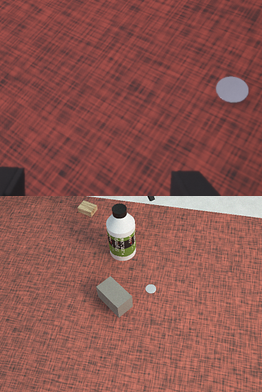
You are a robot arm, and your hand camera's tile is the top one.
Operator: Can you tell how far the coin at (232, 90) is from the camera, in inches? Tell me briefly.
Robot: The coin at (232, 90) sits 11.1 inches from the camera.
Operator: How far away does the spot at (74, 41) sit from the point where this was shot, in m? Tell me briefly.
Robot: The spot at (74, 41) sits 0.322 meters from the camera.
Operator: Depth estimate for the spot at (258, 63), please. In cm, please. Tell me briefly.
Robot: The spot at (258, 63) is at a depth of 29.4 centimeters.
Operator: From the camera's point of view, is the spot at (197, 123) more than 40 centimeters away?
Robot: No.
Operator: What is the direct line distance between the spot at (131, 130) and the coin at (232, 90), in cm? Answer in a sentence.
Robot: In the real scene, the spot at (131, 130) and the coin at (232, 90) are separated by 8.2 centimeters, point to point.
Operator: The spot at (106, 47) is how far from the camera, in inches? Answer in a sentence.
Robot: The spot at (106, 47) has a depth from the camera of 12.4 inches.
